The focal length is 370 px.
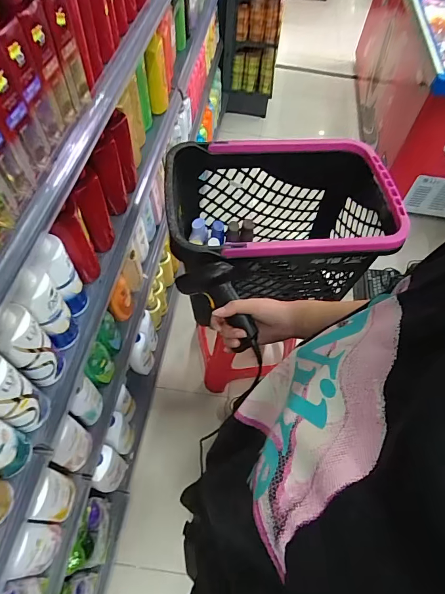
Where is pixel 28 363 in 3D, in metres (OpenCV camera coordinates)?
(-0.334, 0.114, 0.641)

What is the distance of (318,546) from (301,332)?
35.8 centimetres

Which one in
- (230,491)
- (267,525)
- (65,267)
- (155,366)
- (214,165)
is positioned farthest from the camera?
(155,366)

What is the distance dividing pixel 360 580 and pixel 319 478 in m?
0.07

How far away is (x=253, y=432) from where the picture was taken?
43.2cm

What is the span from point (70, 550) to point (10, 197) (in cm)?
83.5

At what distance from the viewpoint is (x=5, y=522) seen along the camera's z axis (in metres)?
0.61

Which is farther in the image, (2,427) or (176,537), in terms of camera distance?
(176,537)

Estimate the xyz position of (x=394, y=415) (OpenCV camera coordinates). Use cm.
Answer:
(12.2, 8.4, 26.4)

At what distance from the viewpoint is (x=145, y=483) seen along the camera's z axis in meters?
1.35

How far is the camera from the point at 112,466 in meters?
1.08

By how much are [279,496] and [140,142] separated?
106.8cm

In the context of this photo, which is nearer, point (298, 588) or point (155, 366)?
point (298, 588)

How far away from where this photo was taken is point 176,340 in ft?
5.45

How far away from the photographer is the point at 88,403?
905mm

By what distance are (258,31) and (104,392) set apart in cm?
240.7

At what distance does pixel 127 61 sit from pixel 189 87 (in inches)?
35.12

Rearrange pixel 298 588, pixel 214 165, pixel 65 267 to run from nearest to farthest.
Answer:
pixel 298 588 → pixel 65 267 → pixel 214 165

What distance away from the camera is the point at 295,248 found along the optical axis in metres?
0.82

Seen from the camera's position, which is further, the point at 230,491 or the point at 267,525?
the point at 230,491

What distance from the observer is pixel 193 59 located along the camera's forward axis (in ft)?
5.53

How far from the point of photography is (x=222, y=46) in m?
2.27

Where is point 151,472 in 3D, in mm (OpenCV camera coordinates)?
(-263, 645, 1372)
